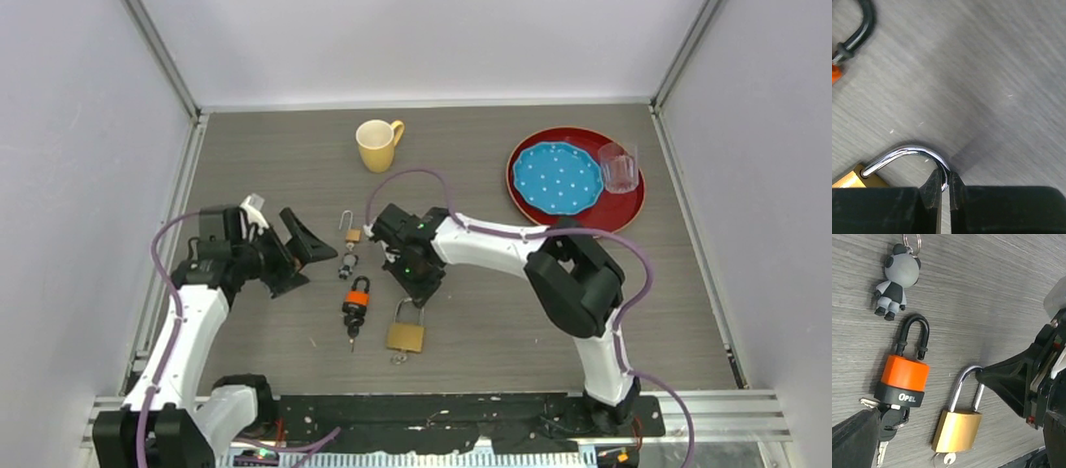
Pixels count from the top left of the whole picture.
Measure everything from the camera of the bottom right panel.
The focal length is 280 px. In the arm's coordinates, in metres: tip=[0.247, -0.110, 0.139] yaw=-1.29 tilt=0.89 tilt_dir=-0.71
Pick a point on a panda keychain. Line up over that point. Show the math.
Panda keychain: pixel (895, 282)
Going straight down, the gripper lands at: (848, 355)
Gap right in the picture ~ 0.041 m
Gap up in the picture ~ 0.054 m
Picture right, in the arm's axes = (cos(yaw), sin(yaw)) = (cos(-1.29), sin(-1.29)) = (0.277, -0.961)
Picture up, in the arm's axes = (-sin(yaw), cos(yaw)) = (0.961, 0.277)
Move = gap right * picture right + gap up * picture up = 0.041 * (0.277, -0.961) + 0.054 * (0.961, 0.277) = (0.063, -0.024) m
Target = tip + move = (0.247, -0.110) + (0.063, -0.024) = (0.310, -0.134) m
Distance to move = sqrt(0.063**2 + (-0.024)**2) = 0.067 m
Lined up before the move (within 0.02 m)? 0.067 >= 0.02, so no
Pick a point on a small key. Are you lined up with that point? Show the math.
Small key: pixel (944, 460)
Going straight down, the gripper lands at: (848, 355)
Gap right in the picture ~ 0.098 m
Gap up in the picture ~ -0.170 m
Picture right, in the arm's axes = (cos(yaw), sin(yaw)) = (cos(-1.29), sin(-1.29)) = (0.277, -0.961)
Picture up, in the arm's axes = (-sin(yaw), cos(yaw)) = (0.961, 0.277)
Move = gap right * picture right + gap up * picture up = 0.098 * (0.277, -0.961) + (-0.170) * (0.961, 0.277) = (-0.136, -0.141) m
Target = tip + move = (0.247, -0.110) + (-0.136, -0.141) = (0.111, -0.251) m
Distance to move = sqrt((-0.136)**2 + (-0.141)**2) = 0.196 m
Lined up (within 0.02 m)? 0.196 >= 0.02, so no
